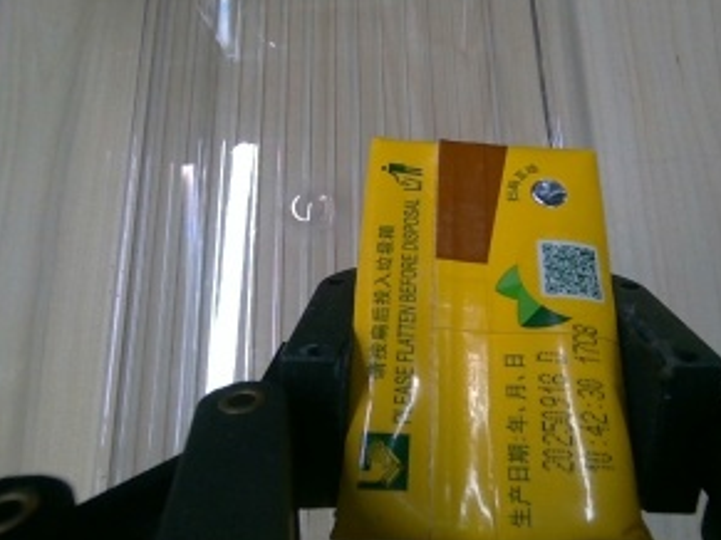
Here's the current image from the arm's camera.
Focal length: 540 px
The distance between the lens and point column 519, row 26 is 23.1 cm.
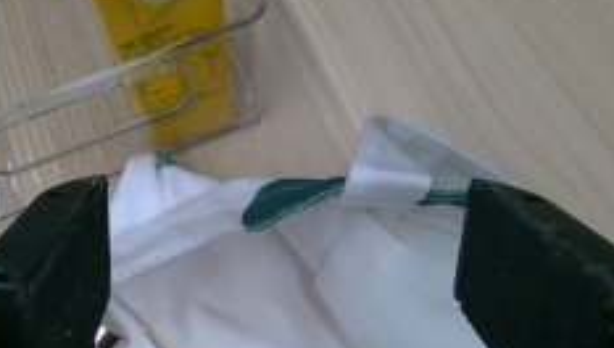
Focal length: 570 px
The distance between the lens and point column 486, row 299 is 9.5 cm.
